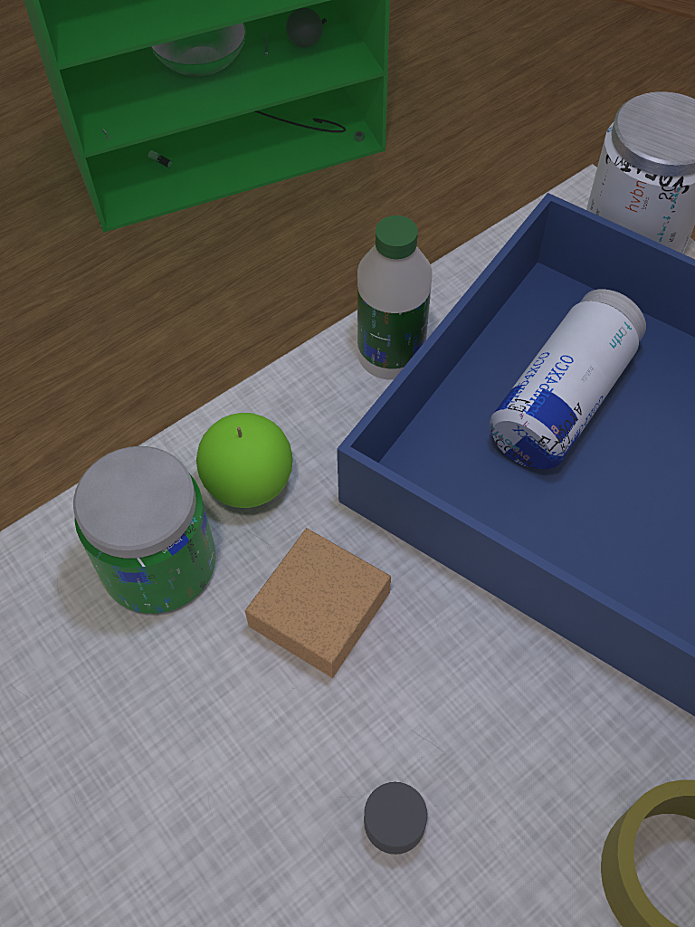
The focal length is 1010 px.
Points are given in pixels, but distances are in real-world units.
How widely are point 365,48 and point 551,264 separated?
3.737 feet

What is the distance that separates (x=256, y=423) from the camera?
723 millimetres

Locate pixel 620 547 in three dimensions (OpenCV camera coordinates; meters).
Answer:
(0.199, 0.061, 0.733)

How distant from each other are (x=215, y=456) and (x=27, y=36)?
1805mm

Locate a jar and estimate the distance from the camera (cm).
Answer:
(145, 529), 63.5 cm

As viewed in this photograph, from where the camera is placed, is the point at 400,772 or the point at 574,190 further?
the point at 574,190

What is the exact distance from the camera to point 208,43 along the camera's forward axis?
1.840 m

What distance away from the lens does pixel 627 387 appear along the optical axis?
80.8 centimetres

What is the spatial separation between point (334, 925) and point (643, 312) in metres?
0.538

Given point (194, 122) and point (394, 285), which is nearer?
point (394, 285)

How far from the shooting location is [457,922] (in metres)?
0.606

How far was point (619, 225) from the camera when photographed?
2.632 ft

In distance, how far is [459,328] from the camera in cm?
77.7

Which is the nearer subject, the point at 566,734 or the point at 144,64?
the point at 566,734

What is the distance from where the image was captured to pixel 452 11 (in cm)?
218.5

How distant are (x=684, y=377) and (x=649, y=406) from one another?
0.140ft

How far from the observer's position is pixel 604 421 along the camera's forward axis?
791mm

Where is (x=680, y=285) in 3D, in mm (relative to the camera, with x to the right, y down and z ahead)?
(266, -142, 802)
